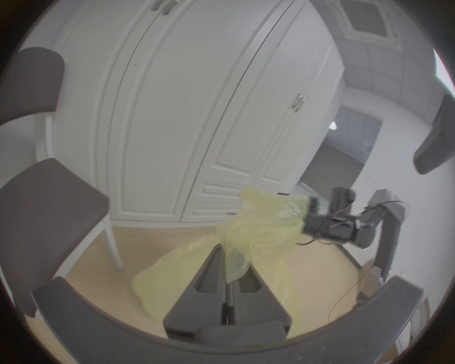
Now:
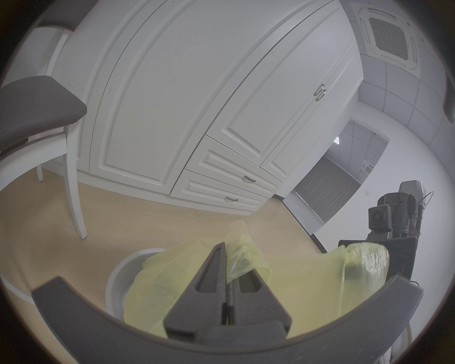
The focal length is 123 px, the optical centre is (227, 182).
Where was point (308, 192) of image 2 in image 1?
[315, 181]
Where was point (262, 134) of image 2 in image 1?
[248, 157]
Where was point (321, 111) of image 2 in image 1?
[304, 118]
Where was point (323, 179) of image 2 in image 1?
[327, 166]
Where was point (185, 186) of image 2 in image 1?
[191, 212]
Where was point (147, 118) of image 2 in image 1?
[149, 173]
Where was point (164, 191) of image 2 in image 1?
[175, 219]
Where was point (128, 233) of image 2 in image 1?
[153, 259]
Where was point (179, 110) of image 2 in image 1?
[173, 161]
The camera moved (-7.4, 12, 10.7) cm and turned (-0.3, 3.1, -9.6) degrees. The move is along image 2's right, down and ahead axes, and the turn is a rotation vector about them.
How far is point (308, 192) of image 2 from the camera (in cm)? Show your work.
Same point in image 1: (315, 181)
Lens distortion: too large to triangulate
Depth by eye ≈ 571.2 cm
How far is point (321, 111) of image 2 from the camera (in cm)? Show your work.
Same point in image 1: (304, 118)
Lens distortion: too large to triangulate
Depth by eye ≈ 61.3 cm
